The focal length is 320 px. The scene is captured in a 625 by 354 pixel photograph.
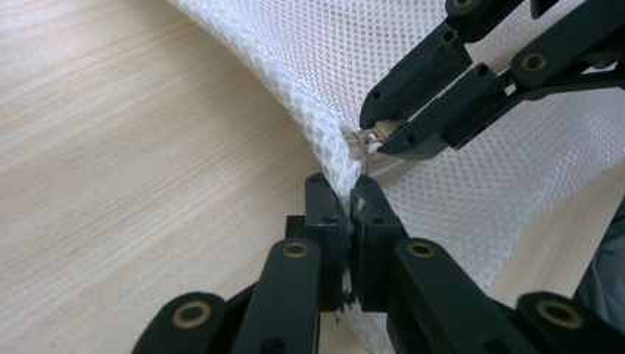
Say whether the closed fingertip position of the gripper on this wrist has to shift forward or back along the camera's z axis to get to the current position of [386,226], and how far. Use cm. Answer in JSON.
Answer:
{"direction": "back", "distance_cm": 3.9}

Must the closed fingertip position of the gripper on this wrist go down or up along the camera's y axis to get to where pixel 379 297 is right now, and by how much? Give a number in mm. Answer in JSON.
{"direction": "down", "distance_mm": 21}

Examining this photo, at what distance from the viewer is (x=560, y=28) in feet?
0.27

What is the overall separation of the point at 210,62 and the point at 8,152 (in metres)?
0.09

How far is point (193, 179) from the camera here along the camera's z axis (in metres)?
0.13

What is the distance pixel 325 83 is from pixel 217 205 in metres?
0.09

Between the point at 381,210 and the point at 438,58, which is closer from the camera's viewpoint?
the point at 381,210

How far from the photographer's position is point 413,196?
147mm

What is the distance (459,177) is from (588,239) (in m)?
0.08

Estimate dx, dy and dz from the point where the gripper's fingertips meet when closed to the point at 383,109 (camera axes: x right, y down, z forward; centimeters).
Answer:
(1.6, -3.2, 0.1)

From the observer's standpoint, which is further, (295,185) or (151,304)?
(295,185)

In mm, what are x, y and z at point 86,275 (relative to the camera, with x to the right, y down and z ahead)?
(-78, 34, 110)

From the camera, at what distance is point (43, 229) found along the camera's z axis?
0.11m

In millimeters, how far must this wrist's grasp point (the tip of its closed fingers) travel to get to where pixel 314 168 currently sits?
37

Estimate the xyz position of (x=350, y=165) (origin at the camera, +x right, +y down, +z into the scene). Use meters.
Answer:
(0.011, -0.003, 0.094)

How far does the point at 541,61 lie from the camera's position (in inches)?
3.33

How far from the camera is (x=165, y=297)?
4.42 inches

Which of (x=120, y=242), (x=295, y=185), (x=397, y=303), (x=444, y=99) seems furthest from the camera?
(x=295, y=185)

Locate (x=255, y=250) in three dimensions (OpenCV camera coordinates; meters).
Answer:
(-0.023, 0.029, 0.126)

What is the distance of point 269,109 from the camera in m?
0.16

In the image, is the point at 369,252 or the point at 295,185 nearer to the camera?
the point at 369,252

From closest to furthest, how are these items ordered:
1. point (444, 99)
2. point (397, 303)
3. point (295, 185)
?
point (397, 303), point (444, 99), point (295, 185)

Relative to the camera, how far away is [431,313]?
52 millimetres

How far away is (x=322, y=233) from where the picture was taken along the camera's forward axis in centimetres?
7.7

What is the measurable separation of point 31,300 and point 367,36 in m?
0.19

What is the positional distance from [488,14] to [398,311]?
0.10m

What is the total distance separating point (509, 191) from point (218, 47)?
16.4 cm
